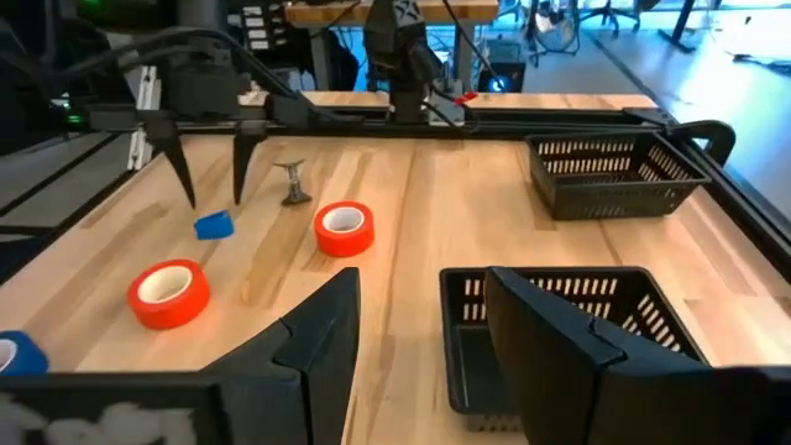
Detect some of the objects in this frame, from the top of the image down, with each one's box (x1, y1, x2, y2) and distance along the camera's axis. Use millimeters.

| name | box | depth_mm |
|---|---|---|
| black plastic basket | [527, 132, 711, 220] | 496 |
| red tape roll | [314, 201, 374, 257] | 425 |
| red tape roll | [127, 260, 210, 330] | 364 |
| black plastic basket | [440, 267, 706, 431] | 302 |

